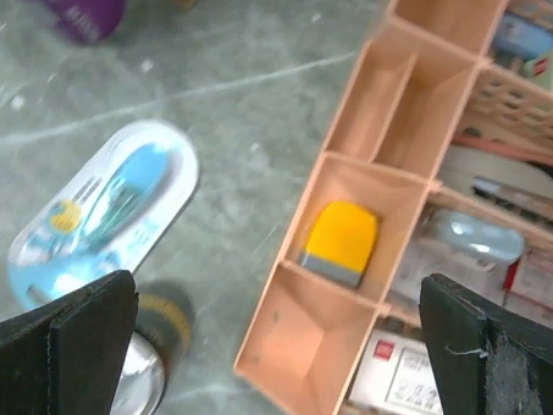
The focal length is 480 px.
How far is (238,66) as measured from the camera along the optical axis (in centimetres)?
36.2

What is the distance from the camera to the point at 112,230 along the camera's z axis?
345mm

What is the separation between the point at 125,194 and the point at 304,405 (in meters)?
0.19

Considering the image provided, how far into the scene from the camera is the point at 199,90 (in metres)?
0.36

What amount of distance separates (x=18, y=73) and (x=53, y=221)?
0.355ft

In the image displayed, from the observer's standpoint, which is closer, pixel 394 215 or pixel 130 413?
pixel 130 413

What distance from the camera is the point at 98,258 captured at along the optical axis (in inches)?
13.93

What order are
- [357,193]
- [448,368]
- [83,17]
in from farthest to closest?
[357,193] > [83,17] > [448,368]

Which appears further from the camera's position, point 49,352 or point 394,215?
point 394,215

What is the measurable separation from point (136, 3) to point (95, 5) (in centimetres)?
5.8

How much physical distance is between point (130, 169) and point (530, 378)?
30.5 centimetres

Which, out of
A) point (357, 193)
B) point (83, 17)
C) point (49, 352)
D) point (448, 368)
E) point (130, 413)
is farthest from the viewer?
point (357, 193)

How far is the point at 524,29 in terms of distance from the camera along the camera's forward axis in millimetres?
358

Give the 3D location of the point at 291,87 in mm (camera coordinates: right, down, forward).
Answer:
(11, -90, 365)

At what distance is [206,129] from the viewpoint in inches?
14.21

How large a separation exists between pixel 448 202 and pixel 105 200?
0.774 feet

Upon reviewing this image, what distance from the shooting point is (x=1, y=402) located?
0.259 ft

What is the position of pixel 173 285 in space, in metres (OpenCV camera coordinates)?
(-0.077, 0.058, 0.361)

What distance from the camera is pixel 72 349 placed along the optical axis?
0.10 metres

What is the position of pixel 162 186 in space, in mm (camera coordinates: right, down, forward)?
(-81, -15, 349)

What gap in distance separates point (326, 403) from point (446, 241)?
0.14 meters

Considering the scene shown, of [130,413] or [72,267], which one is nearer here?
[130,413]

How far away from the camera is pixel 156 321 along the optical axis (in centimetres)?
25.1
